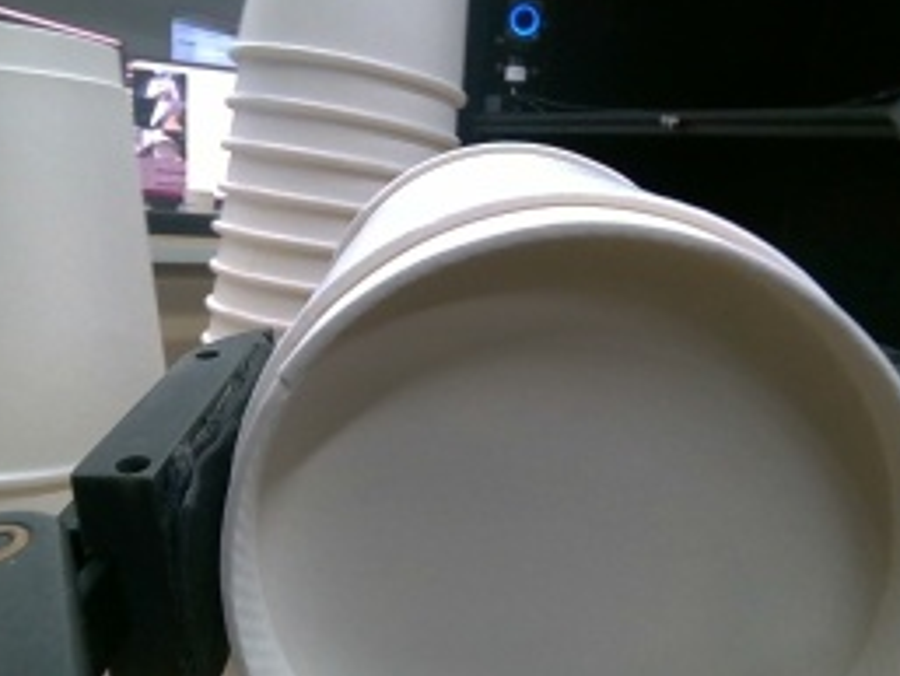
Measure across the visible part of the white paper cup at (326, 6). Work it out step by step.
Physical size ≈ 7.3 cm
Edges: (247, 0), (463, 17)
Size in pixels = √((463 − 247)² + (17 − 0)²) = 217 px
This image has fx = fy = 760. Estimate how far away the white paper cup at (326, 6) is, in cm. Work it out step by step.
Depth = focal length × physical size / size in pixels = 760 × 7.3 / 217 = 25.6 cm
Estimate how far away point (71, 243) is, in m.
0.191
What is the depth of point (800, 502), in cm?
7.7
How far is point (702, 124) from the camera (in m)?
1.203
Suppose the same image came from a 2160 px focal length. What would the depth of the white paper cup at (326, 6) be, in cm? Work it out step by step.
Depth = focal length × physical size / size in pixels = 2160 × 7.3 / 217 = 72.7 cm
